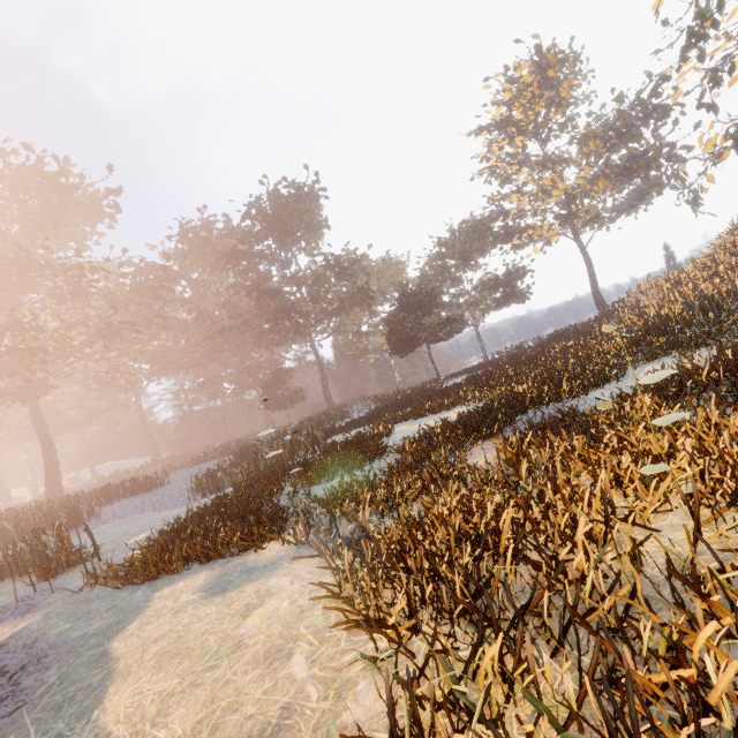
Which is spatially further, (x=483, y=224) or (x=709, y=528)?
(x=483, y=224)

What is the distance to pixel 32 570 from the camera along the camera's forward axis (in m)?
10.3

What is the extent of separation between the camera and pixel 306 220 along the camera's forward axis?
133 ft

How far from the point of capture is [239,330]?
44125 mm

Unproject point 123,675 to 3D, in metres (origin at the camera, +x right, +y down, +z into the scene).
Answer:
(-2.39, 2.99, 3.60)

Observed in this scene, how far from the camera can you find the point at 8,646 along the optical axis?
539cm

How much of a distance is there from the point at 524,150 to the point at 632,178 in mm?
12574

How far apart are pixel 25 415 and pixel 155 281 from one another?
100 ft

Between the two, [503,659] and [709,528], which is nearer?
[503,659]

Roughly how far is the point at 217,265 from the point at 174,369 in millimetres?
17715

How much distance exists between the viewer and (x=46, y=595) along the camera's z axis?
24.5ft

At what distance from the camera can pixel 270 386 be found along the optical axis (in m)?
46.5

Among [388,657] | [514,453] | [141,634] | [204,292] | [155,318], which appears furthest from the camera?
[204,292]

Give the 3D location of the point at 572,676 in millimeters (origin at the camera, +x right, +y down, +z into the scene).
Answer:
(1124, 1697, 2037)

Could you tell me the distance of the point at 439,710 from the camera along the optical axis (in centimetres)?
208

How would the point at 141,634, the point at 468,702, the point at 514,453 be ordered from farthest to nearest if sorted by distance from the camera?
the point at 514,453 > the point at 141,634 > the point at 468,702

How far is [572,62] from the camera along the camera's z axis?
41.4 meters

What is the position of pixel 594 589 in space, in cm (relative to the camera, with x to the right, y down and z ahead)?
(160, 157, 262)

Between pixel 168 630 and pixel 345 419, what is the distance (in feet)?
82.8

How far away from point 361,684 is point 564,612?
143cm

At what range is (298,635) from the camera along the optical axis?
10.8 feet

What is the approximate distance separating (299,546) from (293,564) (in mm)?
428
